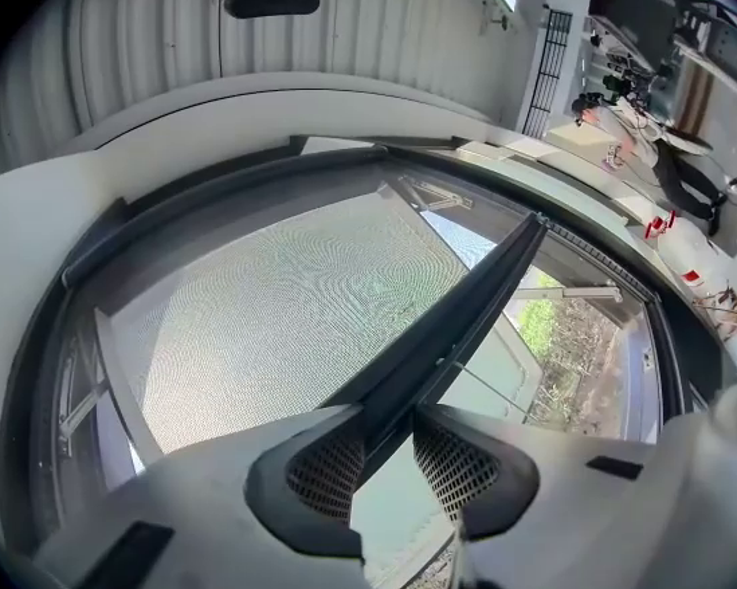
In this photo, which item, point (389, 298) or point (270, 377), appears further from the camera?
point (389, 298)

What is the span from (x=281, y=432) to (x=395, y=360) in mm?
69

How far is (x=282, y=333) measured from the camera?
1.161ft

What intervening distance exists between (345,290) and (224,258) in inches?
10.60

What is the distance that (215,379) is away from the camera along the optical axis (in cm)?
28.6

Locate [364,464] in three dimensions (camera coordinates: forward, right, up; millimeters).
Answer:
(86, -4, -89)

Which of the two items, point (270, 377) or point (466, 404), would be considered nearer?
point (270, 377)

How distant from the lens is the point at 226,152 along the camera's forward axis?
0.77m

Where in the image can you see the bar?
[473, 305]

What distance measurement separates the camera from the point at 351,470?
0.08m

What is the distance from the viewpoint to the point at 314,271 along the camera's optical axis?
42.9 cm

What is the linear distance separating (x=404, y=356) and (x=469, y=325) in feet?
0.17

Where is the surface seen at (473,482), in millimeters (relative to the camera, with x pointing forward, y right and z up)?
(50, 37, -69)

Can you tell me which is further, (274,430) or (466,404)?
(466,404)

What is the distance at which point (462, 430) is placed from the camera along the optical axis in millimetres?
61

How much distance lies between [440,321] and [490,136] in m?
3.20

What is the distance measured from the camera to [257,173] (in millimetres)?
365

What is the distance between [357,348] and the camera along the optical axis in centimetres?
37.9
